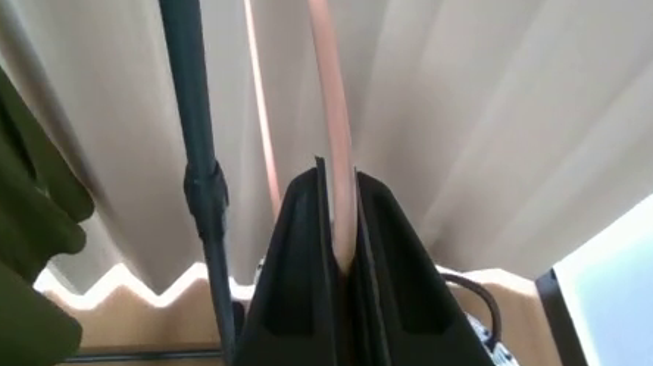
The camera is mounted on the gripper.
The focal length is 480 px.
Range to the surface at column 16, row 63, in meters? About 0.558 m.
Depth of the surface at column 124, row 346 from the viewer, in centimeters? About 100.3 cm.
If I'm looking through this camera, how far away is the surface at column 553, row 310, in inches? About 46.1 in.
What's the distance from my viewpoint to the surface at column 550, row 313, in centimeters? About 118.2 cm.
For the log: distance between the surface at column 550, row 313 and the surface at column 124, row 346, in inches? About 39.7 in.
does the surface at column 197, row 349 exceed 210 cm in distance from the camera No.
